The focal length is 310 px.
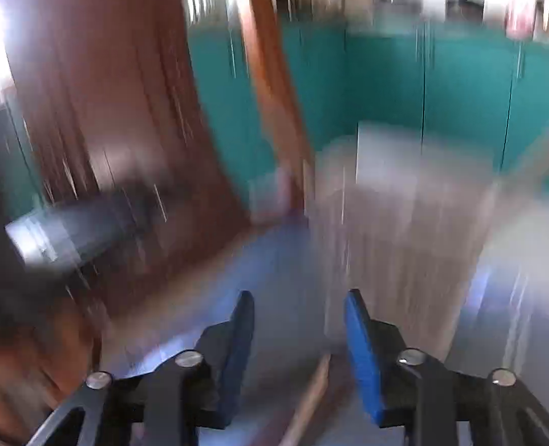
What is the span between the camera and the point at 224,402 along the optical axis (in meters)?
0.07

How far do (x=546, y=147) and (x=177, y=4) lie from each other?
150.8 cm

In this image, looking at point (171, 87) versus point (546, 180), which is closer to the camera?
point (171, 87)

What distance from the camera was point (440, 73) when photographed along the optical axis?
115.8 cm

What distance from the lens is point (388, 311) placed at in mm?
252

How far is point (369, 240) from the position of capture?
0.23 metres

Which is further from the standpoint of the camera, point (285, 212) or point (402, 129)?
point (402, 129)

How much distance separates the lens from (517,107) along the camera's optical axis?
0.99 meters

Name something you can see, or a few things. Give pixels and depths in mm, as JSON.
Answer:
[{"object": "wooden stick", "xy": [291, 435], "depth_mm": 203}, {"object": "basket", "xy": [408, 242], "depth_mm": 204}]

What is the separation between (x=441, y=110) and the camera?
1.26m

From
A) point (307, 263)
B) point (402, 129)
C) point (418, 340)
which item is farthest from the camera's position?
point (402, 129)

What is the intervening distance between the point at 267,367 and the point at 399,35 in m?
1.48

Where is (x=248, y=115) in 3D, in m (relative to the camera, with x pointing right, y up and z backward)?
(-0.097, 0.378, -1.061)

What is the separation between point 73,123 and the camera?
20.6 cm

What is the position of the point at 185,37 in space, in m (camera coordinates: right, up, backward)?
(-0.088, 0.176, -0.252)

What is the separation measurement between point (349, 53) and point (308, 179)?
1.34 m

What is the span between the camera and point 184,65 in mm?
261

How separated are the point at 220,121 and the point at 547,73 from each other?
4.377 feet
